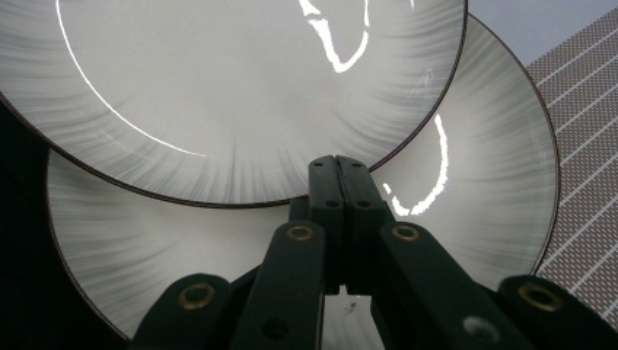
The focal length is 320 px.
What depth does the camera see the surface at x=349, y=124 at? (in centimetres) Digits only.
17

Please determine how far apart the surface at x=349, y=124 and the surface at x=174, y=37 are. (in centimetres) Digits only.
11

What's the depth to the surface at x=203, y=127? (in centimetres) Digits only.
17

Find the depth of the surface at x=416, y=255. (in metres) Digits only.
0.06

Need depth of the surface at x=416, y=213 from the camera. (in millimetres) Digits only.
135

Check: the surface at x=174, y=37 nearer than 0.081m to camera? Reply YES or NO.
NO

